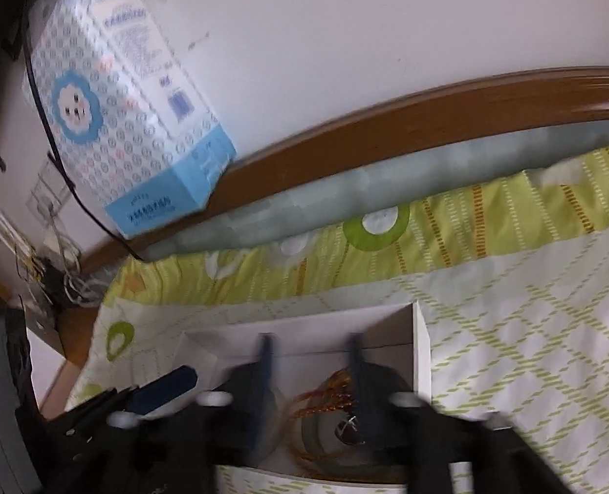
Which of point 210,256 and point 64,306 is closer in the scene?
point 210,256

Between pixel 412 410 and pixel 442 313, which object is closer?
pixel 412 410

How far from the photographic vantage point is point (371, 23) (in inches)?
7.26

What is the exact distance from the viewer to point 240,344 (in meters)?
0.220

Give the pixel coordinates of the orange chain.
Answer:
[328,396]

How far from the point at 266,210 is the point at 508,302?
0.248 meters

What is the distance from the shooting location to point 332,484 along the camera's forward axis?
131 mm

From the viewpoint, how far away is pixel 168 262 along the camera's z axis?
0.385 meters

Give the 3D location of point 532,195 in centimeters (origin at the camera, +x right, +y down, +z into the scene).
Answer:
(18.1, -4.6, 18.7)

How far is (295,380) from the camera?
19.7 centimetres

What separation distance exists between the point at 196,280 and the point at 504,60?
0.402 metres

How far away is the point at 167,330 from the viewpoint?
324 mm

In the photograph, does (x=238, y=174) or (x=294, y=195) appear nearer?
(x=238, y=174)

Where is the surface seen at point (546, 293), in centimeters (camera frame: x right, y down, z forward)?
(15.5, 2.7, 14.5)

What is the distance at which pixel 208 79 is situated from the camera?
24.7 cm

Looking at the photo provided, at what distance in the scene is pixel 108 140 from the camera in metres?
0.219

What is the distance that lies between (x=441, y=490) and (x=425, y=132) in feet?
0.734

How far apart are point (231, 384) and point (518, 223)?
221mm
